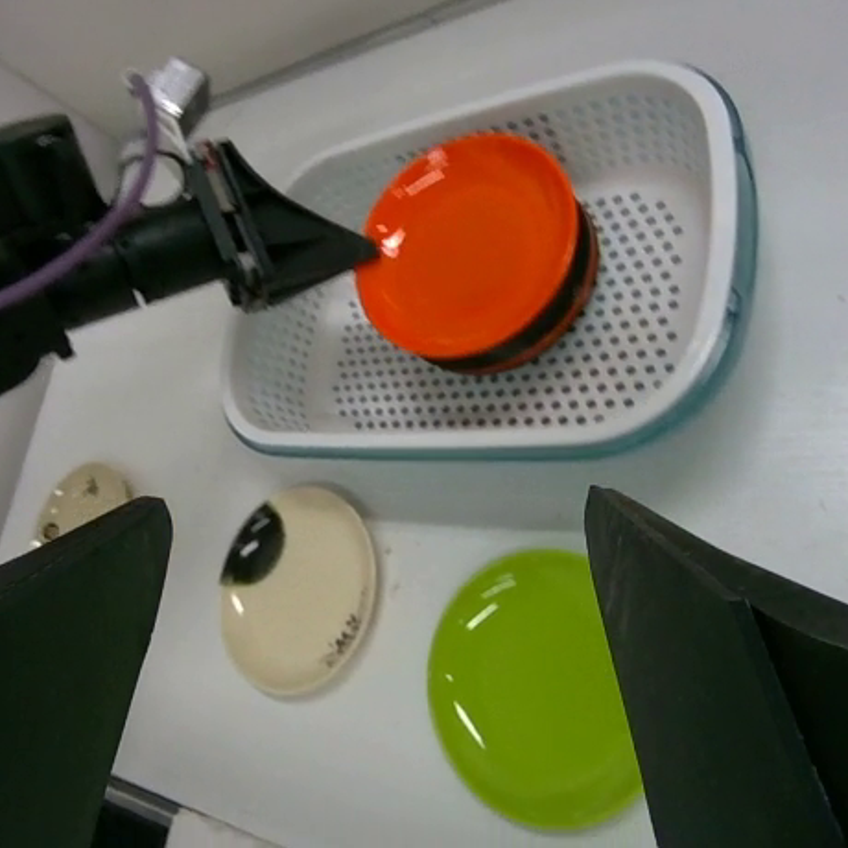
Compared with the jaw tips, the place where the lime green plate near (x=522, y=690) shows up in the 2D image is lower.
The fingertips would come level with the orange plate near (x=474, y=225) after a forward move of 31.7 cm.
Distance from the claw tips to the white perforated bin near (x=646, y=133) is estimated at 40.0 cm.
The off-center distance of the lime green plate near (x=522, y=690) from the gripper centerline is 7.6 cm right.
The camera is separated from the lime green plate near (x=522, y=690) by 42.2 cm.
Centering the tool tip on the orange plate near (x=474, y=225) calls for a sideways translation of 5.4 cm right.
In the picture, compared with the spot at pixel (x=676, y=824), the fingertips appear higher.
